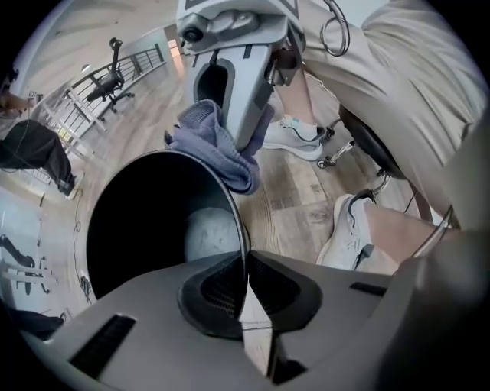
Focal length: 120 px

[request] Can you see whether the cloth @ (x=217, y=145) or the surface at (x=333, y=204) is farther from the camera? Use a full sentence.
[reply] Comparing how far the cloth @ (x=217, y=145) and the surface at (x=333, y=204) are from the camera, the farther is the surface at (x=333, y=204).
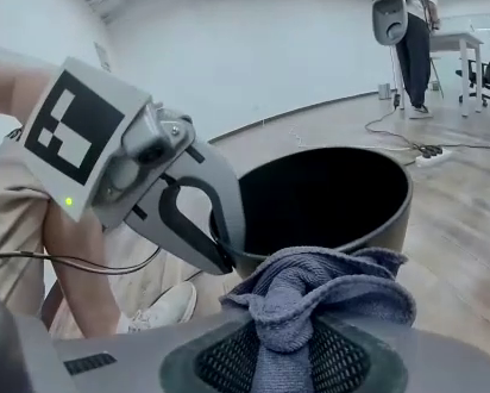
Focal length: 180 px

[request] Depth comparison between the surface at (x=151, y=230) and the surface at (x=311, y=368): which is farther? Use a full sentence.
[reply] Comparing the surface at (x=151, y=230) with the surface at (x=311, y=368), the object at greater depth is the surface at (x=151, y=230).
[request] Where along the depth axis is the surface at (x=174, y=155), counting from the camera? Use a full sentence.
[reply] Along the camera's viewing axis, the surface at (x=174, y=155) is 13.8 cm out.
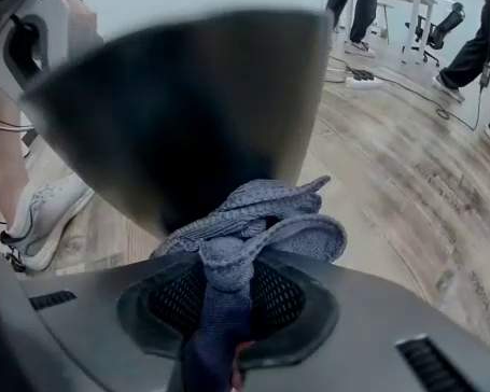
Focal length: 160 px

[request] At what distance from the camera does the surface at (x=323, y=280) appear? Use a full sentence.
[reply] Seen from the camera, the surface at (x=323, y=280) lies at a depth of 6.4 cm.
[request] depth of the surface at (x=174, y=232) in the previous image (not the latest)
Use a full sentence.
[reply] From the lens, the surface at (x=174, y=232) in the previous image (not the latest) is about 14.9 cm away.
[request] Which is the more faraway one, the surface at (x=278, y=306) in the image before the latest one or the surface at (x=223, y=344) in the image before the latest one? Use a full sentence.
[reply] In terms of distance to the camera, between the surface at (x=278, y=306) in the image before the latest one and the surface at (x=223, y=344) in the image before the latest one the larger belongs to the surface at (x=278, y=306) in the image before the latest one.
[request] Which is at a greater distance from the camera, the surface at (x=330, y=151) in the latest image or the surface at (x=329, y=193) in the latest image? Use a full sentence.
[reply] Of the surface at (x=330, y=151) in the latest image and the surface at (x=329, y=193) in the latest image, the one with the larger depth is the surface at (x=330, y=151) in the latest image.
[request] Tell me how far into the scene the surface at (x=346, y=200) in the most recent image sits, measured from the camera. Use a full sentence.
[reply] Relative to the camera, the surface at (x=346, y=200) in the most recent image sits at a depth of 26.8 cm.
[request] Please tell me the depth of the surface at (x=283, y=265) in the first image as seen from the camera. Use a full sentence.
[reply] The camera sees the surface at (x=283, y=265) in the first image at a depth of 7.2 cm.
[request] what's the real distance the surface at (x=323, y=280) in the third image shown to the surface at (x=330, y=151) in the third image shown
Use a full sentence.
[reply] The distance from the surface at (x=323, y=280) in the third image shown to the surface at (x=330, y=151) in the third image shown is 33.7 cm.
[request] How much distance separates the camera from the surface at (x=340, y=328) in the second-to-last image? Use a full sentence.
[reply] The estimated depth of the surface at (x=340, y=328) in the second-to-last image from the camera is 5.9 cm.
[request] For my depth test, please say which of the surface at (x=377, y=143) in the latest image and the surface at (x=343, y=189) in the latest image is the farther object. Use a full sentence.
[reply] Ranking the surface at (x=377, y=143) in the latest image and the surface at (x=343, y=189) in the latest image by depth, the farther comes out as the surface at (x=377, y=143) in the latest image.
